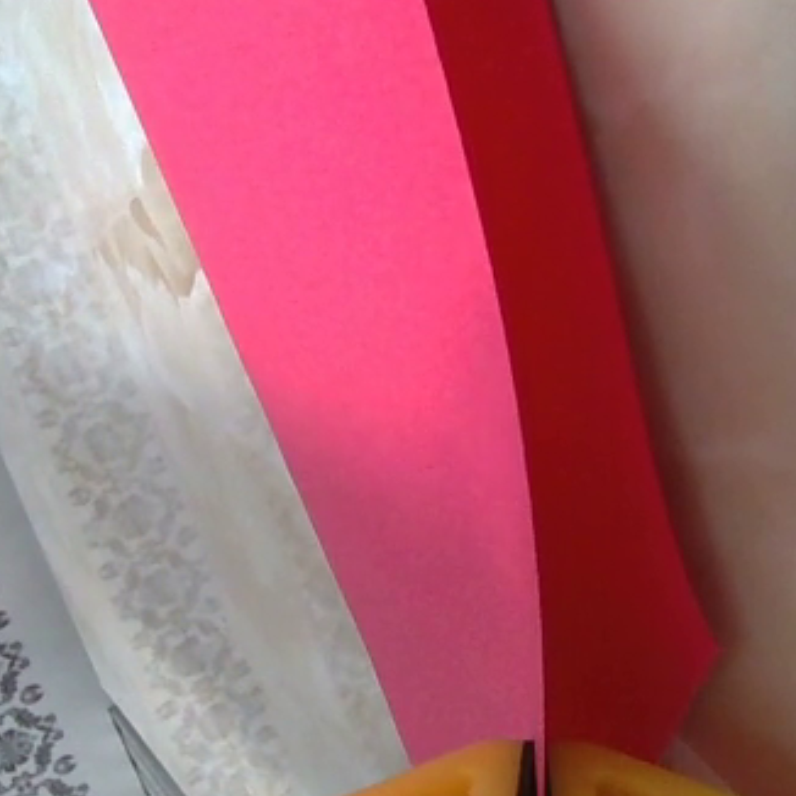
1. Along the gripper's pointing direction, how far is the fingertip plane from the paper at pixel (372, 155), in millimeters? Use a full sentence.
The forward offset of the paper at pixel (372, 155) from the gripper's fingertips along the approach axis is 33 mm.
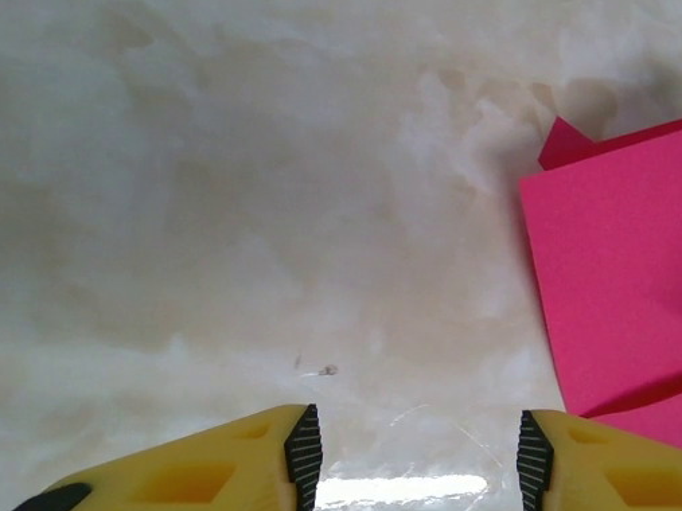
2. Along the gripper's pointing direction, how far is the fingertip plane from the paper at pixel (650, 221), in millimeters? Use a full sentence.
The forward offset of the paper at pixel (650, 221) from the gripper's fingertips along the approach axis is 98 mm.
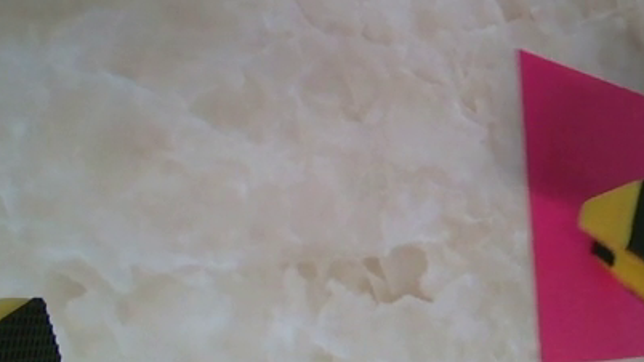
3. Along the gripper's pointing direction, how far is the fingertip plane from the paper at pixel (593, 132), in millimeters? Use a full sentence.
The forward offset of the paper at pixel (593, 132) from the gripper's fingertips along the approach axis is 315 mm.
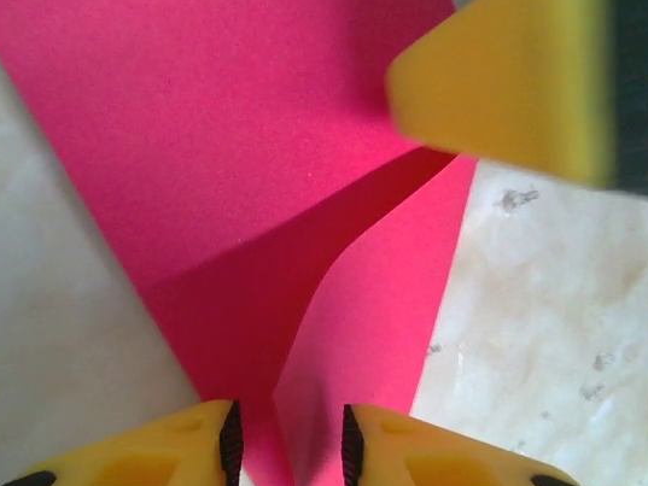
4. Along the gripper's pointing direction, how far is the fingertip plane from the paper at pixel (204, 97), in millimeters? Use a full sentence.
The forward offset of the paper at pixel (204, 97) from the gripper's fingertips along the approach axis is 30 mm.
